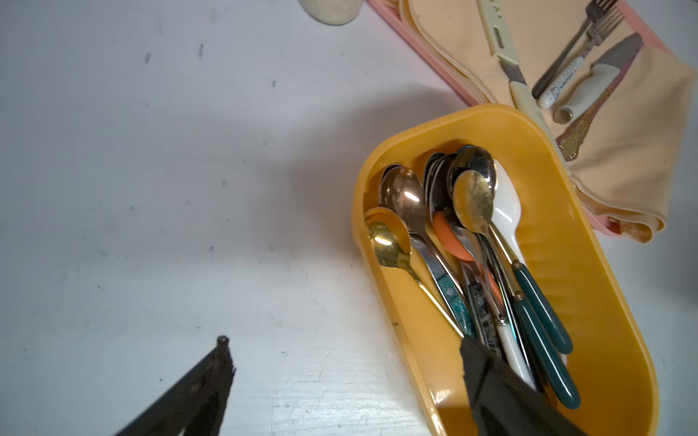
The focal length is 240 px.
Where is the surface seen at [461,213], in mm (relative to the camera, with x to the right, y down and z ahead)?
(90, 0, 192)

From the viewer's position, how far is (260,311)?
0.614ft

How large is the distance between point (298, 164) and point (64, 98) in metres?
0.18

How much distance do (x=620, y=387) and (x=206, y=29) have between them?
425 millimetres

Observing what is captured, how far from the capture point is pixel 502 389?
0.234 feet

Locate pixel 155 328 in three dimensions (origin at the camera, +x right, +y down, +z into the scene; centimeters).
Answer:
(-13.5, 7.6, 17.2)

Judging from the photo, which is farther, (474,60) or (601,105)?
(601,105)

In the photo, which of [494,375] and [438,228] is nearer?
[494,375]

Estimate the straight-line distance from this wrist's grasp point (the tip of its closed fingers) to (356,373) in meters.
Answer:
0.12

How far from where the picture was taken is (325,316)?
19.6 centimetres

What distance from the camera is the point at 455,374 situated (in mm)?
208

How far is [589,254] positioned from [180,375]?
0.31 meters

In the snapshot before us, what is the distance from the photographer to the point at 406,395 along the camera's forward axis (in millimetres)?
200

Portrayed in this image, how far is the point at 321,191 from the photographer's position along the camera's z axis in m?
0.21

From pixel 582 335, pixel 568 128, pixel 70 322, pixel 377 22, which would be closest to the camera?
pixel 70 322

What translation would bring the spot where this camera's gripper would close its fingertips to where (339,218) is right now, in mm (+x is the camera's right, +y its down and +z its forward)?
(-6, -47, 115)

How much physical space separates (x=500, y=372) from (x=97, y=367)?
0.23 meters

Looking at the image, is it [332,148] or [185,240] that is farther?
[332,148]

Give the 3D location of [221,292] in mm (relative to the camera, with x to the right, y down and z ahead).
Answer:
(-94, 55, 184)

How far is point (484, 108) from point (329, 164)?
125 mm

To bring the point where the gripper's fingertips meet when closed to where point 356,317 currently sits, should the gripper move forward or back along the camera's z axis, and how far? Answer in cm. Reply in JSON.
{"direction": "forward", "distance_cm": 10.6}

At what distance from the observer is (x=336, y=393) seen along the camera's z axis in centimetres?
18.9

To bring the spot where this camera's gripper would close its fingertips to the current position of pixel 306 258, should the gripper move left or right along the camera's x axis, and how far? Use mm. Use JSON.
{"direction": "left", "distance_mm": 33}

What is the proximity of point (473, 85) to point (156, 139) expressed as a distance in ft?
0.96

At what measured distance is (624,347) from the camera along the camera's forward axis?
0.18 metres

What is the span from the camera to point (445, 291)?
0.20 metres

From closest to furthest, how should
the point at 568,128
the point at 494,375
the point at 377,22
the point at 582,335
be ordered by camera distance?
the point at 494,375
the point at 582,335
the point at 377,22
the point at 568,128
